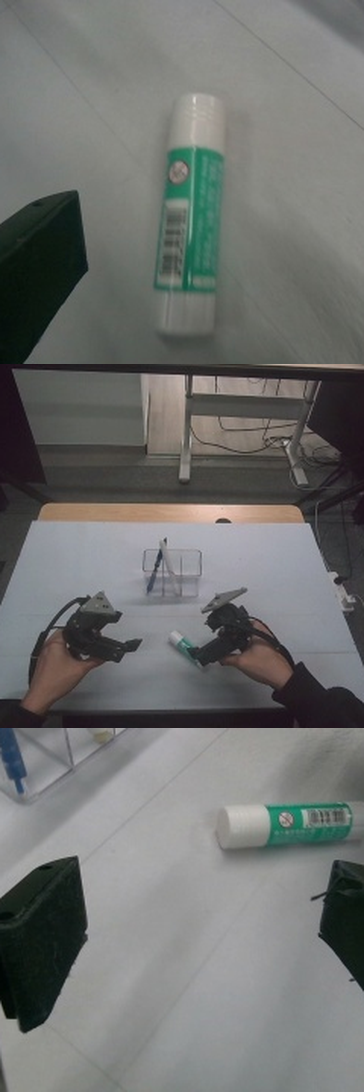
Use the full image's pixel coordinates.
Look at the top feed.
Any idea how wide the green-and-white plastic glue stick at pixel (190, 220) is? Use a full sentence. The green-and-white plastic glue stick at pixel (190, 220) has a width of 0.023 metres.
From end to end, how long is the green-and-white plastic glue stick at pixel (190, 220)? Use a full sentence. At full length, the green-and-white plastic glue stick at pixel (190, 220) measures close to 0.103 metres.
